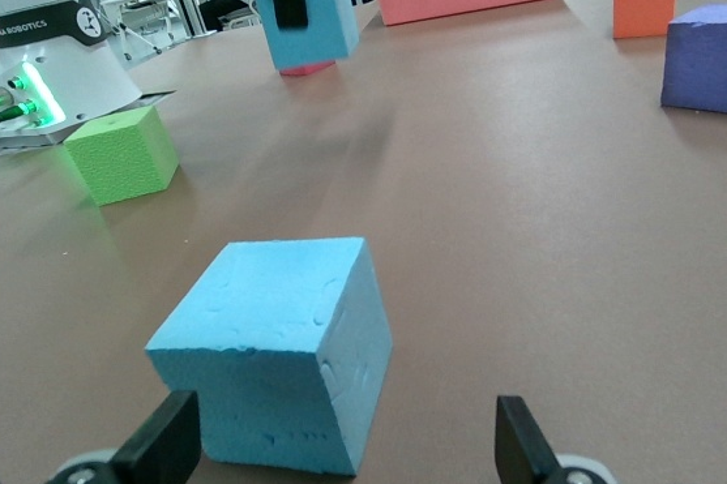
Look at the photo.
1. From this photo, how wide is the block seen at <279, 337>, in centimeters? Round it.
Around 9 cm across.
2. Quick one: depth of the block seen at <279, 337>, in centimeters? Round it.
Depth: 15 cm.
